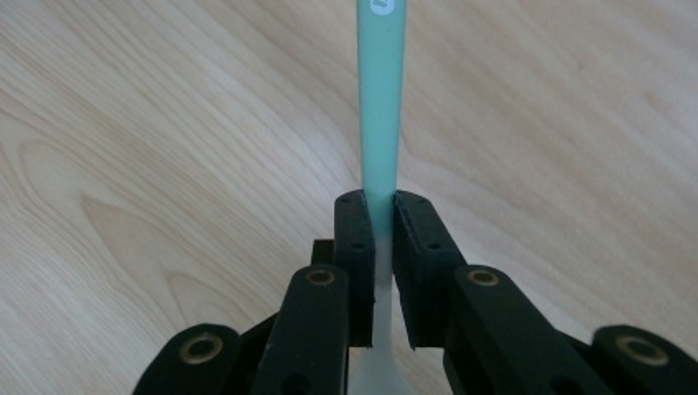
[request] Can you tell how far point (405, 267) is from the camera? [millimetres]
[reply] 88 mm
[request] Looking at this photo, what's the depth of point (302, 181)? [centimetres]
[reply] 17.3 cm
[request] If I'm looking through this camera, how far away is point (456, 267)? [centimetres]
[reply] 7.6 cm
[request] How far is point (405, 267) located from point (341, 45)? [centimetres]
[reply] 13.8 cm
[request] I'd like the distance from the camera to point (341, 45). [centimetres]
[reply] 18.5 cm
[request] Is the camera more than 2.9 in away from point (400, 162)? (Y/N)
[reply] Y
